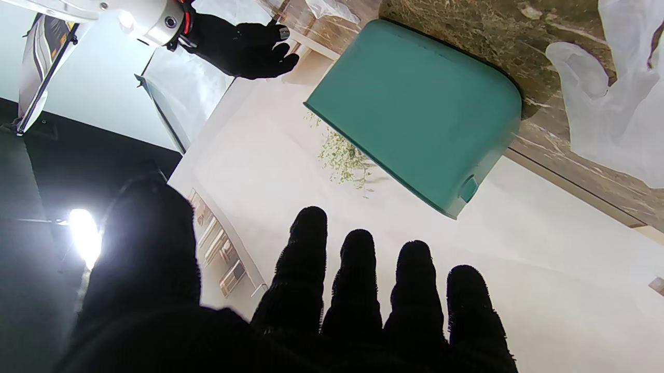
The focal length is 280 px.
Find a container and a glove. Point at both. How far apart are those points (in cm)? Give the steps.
Container: at (415, 115), depth ≈ 30.4 cm
Glove: at (617, 115), depth ≈ 19.3 cm
Offset across the image ≈ 11.4 cm
Depth offset = 30.4 − 19.3 = 11.1 cm
Total distance = √(offset across the image² + depth offset²) = √(11.4² + 11.1²) = 15.9 cm
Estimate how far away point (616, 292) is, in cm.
42.8
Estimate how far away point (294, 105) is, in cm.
89.4
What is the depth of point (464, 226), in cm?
56.8
